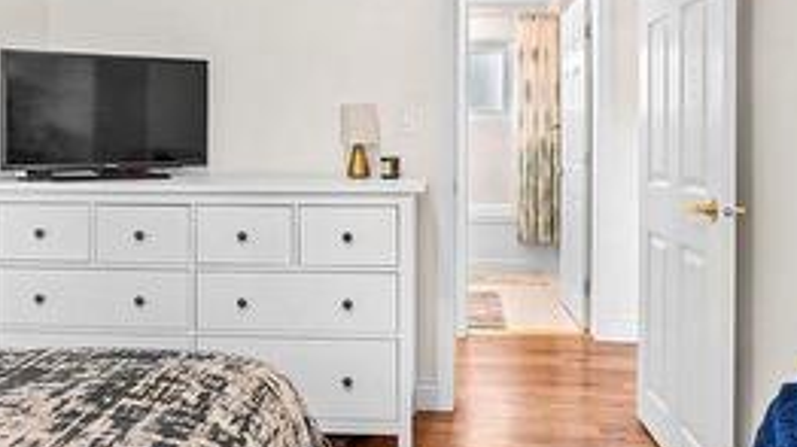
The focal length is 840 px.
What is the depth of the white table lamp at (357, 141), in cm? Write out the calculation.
Opposite edges: (358, 103), (361, 180)
Actual size ≈ 31.1 cm
Apparent size = √((361 - 358)² + (180 - 103)²) = 77 px
Distance = focal length × actual size / apparent size = 840 × 31.1 / 77 = 339.3 cm
